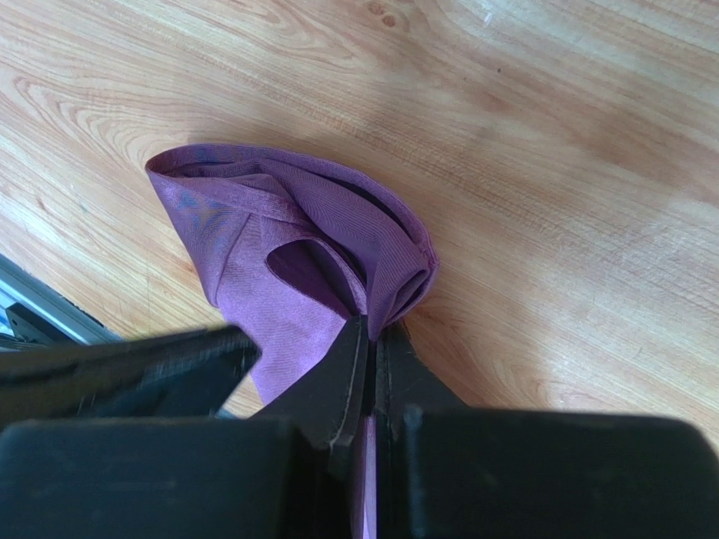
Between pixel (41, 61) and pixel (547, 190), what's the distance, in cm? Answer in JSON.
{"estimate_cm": 23.7}
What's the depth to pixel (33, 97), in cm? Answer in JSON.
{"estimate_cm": 25.5}
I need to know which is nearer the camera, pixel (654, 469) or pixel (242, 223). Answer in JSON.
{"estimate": "pixel (654, 469)"}
